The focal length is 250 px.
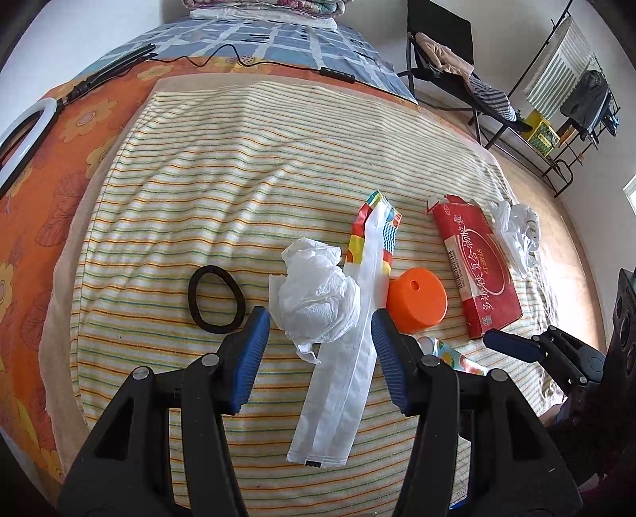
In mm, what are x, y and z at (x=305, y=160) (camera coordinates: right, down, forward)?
(-12, -82, 212)

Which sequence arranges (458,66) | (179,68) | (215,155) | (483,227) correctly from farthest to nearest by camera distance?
1. (458,66)
2. (179,68)
3. (483,227)
4. (215,155)

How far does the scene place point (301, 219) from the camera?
182 millimetres

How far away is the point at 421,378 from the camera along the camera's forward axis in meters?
0.068

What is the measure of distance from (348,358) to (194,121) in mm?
252

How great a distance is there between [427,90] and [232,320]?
191.0 cm

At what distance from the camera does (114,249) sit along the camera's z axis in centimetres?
12.9

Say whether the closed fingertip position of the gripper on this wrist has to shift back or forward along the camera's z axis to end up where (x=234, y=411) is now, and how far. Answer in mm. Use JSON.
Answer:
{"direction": "back", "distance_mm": 68}

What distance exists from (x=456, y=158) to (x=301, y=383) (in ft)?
1.197

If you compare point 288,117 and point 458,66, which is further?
point 458,66

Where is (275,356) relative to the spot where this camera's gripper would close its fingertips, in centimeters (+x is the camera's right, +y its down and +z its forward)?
(-2.5, 2.8, 0.4)

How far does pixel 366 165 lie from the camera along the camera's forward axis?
0.235m

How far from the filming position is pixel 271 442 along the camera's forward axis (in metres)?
0.108

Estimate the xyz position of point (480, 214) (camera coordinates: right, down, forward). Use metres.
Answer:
(0.183, -0.041, 0.231)

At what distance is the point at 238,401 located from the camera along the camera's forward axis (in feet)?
0.218

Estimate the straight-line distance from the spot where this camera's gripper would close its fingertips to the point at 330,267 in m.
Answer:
0.027

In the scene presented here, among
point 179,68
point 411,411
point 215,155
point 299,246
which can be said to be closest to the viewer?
point 411,411

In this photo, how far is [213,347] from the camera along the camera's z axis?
125mm

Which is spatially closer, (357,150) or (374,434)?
(374,434)

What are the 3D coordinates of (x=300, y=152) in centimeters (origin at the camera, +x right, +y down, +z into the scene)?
(-1.7, -9.1, 21.5)

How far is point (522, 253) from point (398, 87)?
1.715 feet

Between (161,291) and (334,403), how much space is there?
12.3cm

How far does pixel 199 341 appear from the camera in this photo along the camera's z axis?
0.124m

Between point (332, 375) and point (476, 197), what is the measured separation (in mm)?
303

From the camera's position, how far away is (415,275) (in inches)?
6.47

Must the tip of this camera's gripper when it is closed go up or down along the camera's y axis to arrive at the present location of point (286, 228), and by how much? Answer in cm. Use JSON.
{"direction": "up", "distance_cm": 5.0}

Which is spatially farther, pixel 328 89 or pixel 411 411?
pixel 328 89
